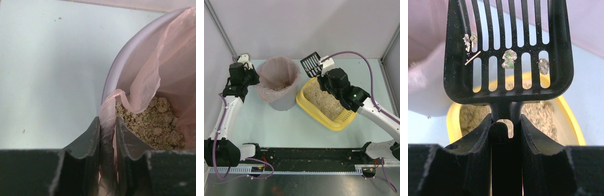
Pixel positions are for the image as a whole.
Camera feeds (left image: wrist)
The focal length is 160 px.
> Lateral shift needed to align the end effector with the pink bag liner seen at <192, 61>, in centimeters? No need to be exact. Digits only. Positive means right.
10
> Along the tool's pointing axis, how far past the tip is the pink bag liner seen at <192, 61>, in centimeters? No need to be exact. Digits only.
8
